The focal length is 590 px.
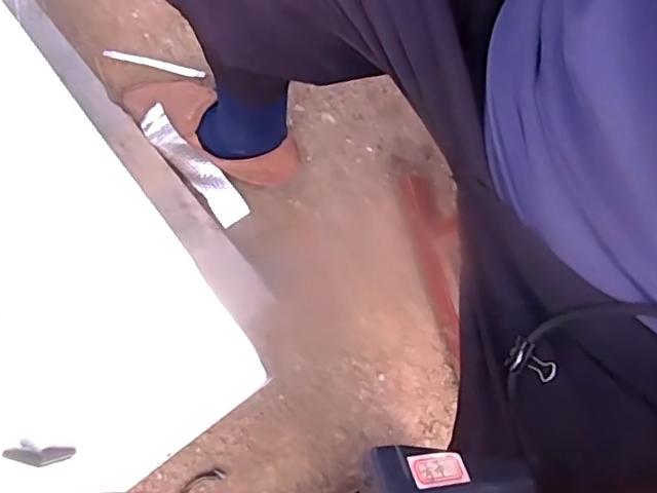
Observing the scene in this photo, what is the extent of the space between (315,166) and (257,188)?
0.08 m

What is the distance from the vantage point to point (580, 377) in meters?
0.32

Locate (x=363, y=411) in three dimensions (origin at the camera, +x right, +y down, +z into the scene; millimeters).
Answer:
(42, 197, 710)

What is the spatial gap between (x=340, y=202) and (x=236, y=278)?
16.7cm

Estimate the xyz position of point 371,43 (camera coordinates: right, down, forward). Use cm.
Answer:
(2.8, -13.4, 39.2)

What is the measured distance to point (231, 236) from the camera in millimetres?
757

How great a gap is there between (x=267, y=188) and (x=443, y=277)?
255 millimetres

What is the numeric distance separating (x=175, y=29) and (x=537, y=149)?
0.69 meters

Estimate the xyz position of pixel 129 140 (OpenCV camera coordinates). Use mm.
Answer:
(-251, -134, 749)

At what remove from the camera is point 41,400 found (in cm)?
35.7

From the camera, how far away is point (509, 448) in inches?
12.28

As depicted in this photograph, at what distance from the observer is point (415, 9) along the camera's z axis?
14.90 inches

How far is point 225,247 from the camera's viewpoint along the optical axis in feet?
2.37

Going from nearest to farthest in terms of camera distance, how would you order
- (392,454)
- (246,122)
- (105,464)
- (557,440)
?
1. (392,454)
2. (557,440)
3. (105,464)
4. (246,122)

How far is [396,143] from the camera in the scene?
0.82 metres

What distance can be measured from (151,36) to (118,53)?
5.4cm

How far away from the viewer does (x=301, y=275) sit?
0.75 meters

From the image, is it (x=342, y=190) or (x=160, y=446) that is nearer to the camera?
(x=160, y=446)

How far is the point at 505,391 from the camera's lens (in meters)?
0.33

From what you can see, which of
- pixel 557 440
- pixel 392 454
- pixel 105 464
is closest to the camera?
pixel 392 454

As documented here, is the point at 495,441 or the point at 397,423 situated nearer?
the point at 495,441

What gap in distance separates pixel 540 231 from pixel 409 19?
16.4cm

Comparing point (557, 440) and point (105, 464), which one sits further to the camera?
point (105, 464)
